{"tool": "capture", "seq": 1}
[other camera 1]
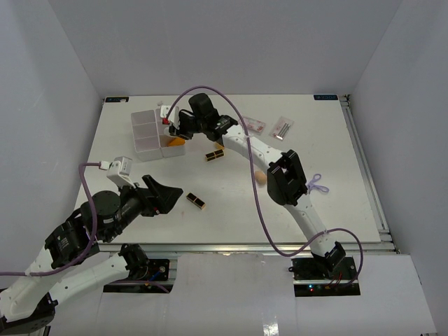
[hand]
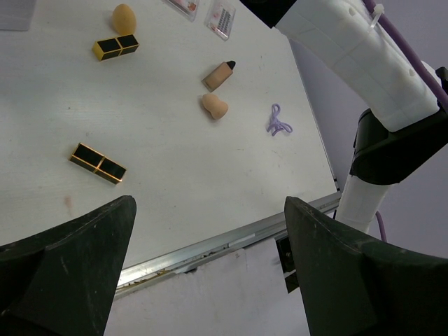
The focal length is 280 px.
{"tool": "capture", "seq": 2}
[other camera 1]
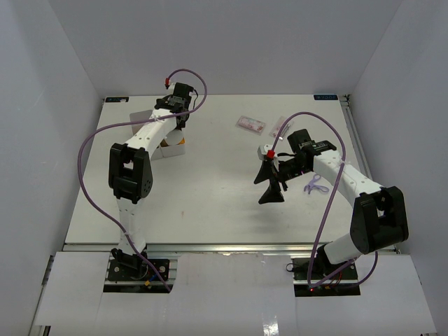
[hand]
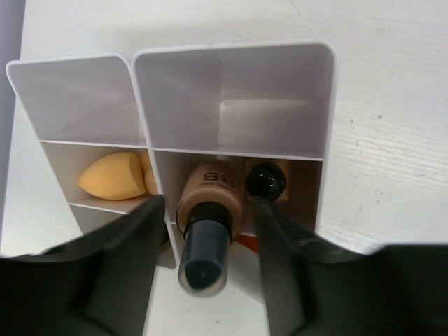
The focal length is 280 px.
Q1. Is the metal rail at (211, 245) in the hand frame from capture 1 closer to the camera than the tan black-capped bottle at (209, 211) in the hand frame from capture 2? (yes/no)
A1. no

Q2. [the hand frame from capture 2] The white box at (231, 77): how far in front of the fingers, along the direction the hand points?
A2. 7.3 centimetres

